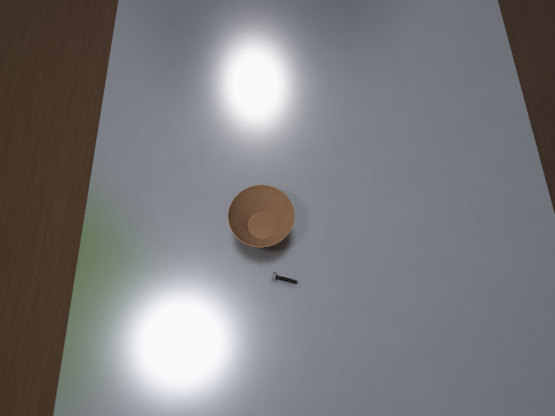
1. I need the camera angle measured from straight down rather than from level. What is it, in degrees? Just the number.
22
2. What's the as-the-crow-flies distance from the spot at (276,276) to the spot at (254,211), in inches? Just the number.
6
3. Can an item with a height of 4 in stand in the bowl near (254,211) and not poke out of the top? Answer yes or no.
No
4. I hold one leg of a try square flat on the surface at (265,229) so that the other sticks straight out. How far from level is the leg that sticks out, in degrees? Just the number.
90
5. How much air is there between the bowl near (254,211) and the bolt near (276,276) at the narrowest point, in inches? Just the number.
2
